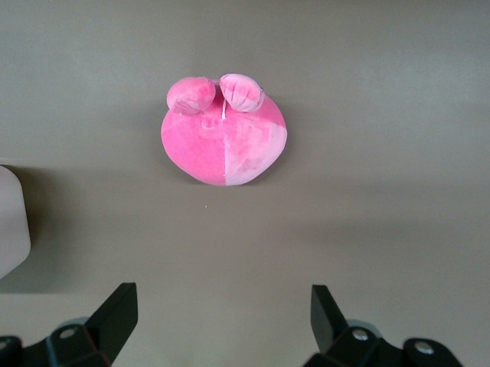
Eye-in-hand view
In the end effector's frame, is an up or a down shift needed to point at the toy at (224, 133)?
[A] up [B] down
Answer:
A
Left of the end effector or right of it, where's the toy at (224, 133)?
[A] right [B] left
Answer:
B
